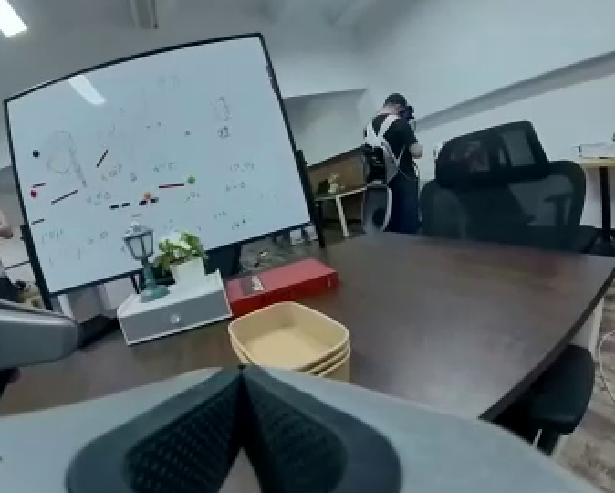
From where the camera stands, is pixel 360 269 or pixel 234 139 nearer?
pixel 360 269

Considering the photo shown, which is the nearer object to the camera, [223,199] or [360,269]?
[360,269]

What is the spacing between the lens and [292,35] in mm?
3217

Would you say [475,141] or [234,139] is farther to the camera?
[234,139]

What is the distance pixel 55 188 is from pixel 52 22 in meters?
3.164

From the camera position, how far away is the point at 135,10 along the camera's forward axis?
6.811 ft

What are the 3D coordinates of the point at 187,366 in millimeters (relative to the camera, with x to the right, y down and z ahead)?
(-190, 202, 406)

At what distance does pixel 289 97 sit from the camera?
3302 mm

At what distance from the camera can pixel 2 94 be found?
1.718m

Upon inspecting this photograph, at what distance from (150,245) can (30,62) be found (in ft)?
12.546

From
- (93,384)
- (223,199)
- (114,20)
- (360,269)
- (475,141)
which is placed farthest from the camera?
(114,20)

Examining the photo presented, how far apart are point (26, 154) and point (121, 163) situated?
0.441 metres

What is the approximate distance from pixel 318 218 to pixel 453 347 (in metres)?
0.920

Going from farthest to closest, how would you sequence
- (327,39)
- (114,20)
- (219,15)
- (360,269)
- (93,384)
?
1. (327,39)
2. (219,15)
3. (114,20)
4. (360,269)
5. (93,384)

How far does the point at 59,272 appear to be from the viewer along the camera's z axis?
825 mm

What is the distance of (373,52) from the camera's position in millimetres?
3413

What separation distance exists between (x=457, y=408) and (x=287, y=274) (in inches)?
19.33

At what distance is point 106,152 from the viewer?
857 millimetres

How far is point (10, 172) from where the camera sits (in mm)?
2001

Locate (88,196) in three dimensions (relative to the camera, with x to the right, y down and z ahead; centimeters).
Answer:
(-84.7, -19.4, 84.7)

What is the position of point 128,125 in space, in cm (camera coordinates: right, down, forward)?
(-69.1, -48.9, 87.8)

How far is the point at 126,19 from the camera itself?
2270 mm

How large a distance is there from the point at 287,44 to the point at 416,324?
156.56 inches
